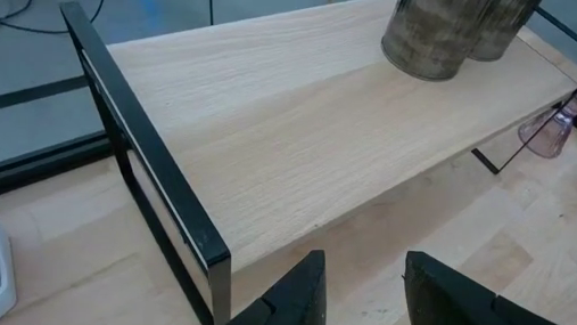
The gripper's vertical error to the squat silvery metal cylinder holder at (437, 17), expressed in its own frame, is 0.09 m up.
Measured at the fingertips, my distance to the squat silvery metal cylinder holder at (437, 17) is 0.24 m.
